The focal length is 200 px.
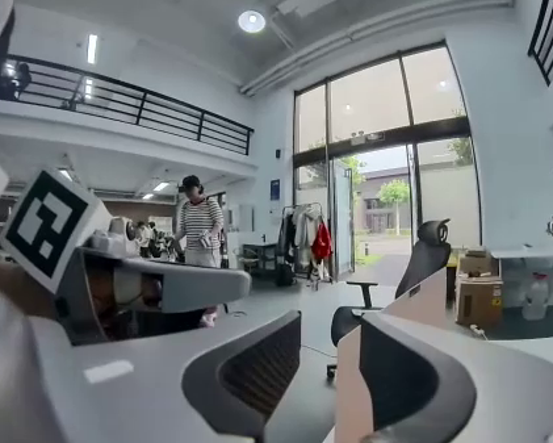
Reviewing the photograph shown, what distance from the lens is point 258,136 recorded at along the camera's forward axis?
4.575 metres

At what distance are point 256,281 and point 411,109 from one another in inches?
163.50

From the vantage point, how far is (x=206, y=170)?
4.297m

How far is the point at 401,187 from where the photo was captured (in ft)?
9.006

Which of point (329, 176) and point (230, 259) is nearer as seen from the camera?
point (329, 176)

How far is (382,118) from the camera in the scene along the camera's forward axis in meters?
2.760

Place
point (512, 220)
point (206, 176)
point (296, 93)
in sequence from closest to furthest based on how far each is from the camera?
point (512, 220), point (296, 93), point (206, 176)

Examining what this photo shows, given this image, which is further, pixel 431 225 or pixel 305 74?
pixel 305 74

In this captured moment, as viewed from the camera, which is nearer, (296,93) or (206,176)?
(296,93)

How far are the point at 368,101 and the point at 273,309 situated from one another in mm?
3712

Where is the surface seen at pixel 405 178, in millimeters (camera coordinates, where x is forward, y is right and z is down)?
(2670, 2023, -708)

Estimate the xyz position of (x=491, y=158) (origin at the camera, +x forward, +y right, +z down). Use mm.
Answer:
(1462, 2604, -808)

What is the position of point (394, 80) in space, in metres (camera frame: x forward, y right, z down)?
(2.560, 1.900, -2.484)

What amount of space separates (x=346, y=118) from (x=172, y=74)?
3.695m

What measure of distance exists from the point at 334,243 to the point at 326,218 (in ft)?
1.565

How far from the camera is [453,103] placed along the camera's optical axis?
188.5 centimetres

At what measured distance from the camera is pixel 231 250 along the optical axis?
4478 millimetres

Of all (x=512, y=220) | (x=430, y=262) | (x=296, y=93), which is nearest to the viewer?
(x=430, y=262)

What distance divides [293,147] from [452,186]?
310.8 centimetres

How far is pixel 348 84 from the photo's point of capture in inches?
127.12

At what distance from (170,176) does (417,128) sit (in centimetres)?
537.1

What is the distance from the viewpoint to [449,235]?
6.820 feet

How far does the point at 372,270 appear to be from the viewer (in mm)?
3220
